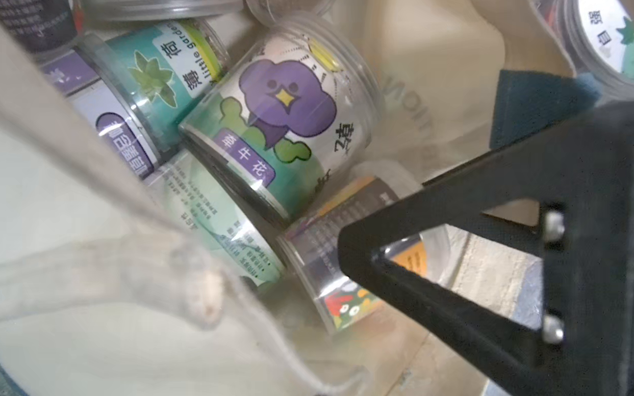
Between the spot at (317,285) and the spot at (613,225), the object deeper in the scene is the spot at (317,285).
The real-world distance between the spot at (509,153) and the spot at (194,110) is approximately 14.1 cm.
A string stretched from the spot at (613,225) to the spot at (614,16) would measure 20.4 cm.
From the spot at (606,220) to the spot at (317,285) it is 10.4 cm.
